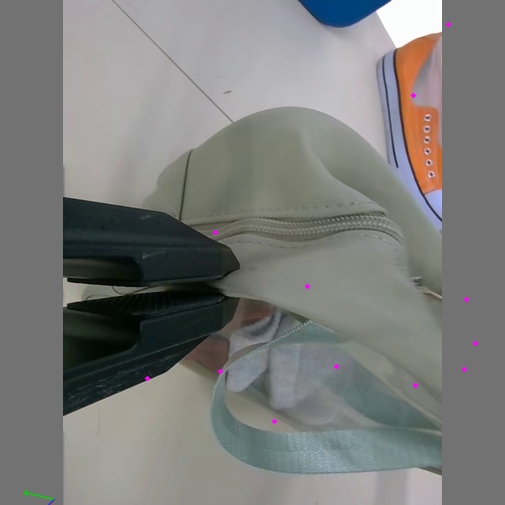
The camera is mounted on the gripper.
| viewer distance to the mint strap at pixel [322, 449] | 191 millimeters |
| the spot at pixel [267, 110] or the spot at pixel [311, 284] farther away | The spot at pixel [267, 110] |
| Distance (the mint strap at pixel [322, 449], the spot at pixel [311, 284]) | 154 millimeters |
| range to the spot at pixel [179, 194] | 140 millimeters |
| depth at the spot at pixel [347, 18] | 363 millimeters |
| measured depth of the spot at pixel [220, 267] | 77 millimeters |
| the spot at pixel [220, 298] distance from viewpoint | 81 millimeters |
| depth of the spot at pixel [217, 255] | 76 millimeters |
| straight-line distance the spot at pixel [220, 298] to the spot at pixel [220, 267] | 9 millimeters |
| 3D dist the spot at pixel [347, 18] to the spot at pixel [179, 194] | 365 millimeters |
